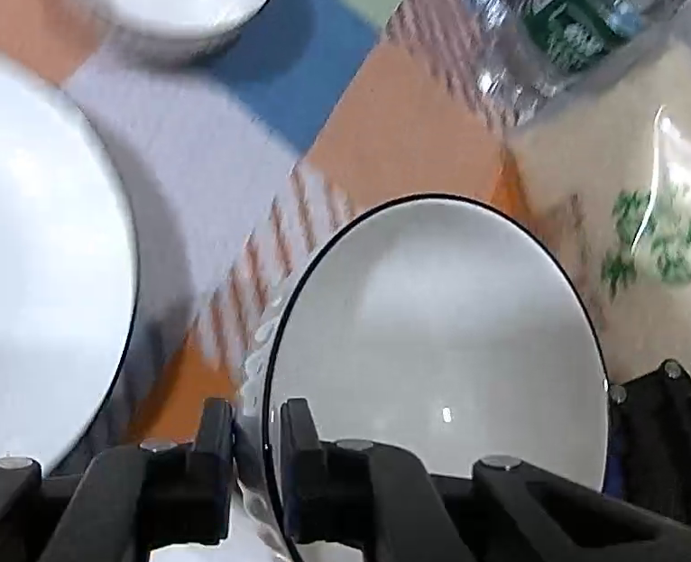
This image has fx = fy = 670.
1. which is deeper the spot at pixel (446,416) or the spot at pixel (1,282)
I think the spot at pixel (1,282).
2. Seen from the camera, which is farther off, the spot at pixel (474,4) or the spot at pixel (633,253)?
the spot at pixel (474,4)
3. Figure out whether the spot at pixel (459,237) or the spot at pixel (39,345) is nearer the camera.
That's the spot at pixel (459,237).
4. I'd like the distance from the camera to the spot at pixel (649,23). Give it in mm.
Its depth is about 364 mm.
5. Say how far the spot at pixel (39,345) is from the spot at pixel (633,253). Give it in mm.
295 mm
